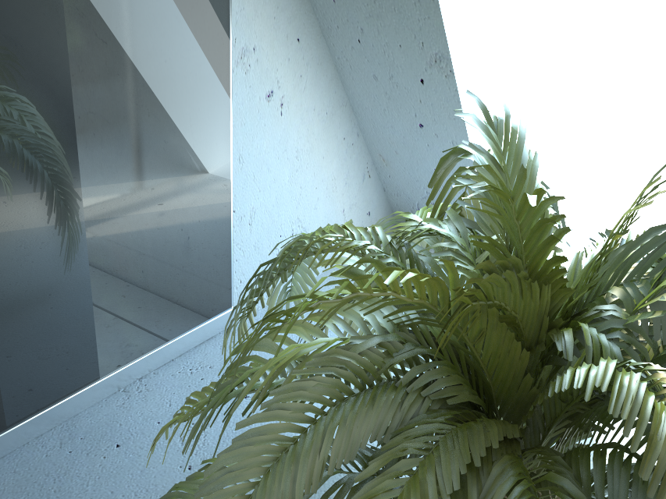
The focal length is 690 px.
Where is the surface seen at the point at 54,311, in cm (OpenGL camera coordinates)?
(-62, -14, -154)

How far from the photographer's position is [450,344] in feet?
3.16

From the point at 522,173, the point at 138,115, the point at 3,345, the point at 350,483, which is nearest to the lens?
the point at 522,173

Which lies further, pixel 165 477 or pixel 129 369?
pixel 129 369

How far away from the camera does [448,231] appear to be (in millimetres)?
978

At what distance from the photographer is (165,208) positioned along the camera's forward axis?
173 cm

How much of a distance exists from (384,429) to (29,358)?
0.98 m

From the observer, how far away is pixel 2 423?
4.94 feet

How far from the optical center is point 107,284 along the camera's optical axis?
64.7 inches

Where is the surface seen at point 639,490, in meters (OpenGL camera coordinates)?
(0.32, -0.25, -0.73)

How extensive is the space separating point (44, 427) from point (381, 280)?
1150mm

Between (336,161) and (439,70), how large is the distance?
1.73ft

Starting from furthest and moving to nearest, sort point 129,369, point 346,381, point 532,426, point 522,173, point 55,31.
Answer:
1. point 129,369
2. point 55,31
3. point 346,381
4. point 532,426
5. point 522,173

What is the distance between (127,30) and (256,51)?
44 cm

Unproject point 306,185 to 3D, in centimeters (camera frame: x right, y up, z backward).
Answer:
(-9, 21, -223)

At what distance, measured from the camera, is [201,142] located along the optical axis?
5.83 ft

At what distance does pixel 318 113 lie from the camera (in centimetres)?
217

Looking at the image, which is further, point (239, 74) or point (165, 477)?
point (239, 74)

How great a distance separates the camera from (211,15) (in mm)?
1682

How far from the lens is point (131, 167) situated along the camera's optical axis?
1.61 m

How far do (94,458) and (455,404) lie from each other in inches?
37.6

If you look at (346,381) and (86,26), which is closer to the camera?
(346,381)

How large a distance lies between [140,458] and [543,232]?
1.12 m
